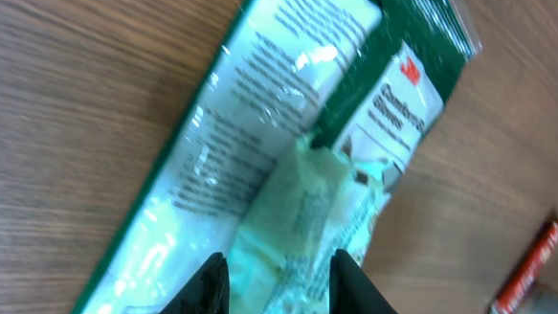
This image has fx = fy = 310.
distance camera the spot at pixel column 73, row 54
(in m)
0.103 metres

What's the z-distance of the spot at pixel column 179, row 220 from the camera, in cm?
12.7 centimetres

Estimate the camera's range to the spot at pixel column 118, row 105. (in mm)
114 millimetres

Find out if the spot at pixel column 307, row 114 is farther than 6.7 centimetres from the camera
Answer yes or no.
Yes

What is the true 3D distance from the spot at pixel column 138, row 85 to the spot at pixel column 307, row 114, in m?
0.070 metres

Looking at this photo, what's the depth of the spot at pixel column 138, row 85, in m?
0.115 metres

